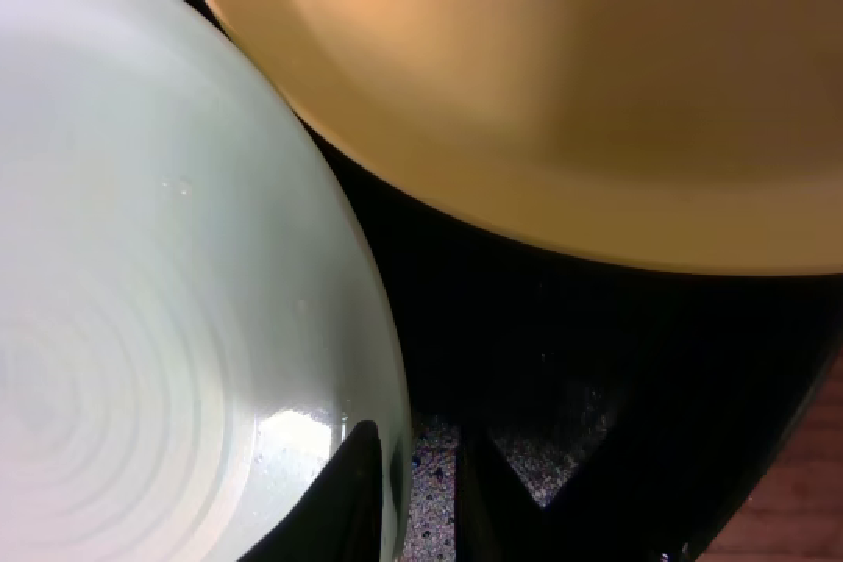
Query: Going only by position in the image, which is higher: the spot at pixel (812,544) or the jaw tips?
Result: the jaw tips
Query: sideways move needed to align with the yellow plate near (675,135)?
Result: right: 1.8 in
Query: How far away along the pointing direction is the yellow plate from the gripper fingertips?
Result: 0.7 in
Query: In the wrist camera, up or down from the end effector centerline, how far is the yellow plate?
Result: up: 2.3 in
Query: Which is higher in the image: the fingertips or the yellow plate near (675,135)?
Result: the yellow plate near (675,135)
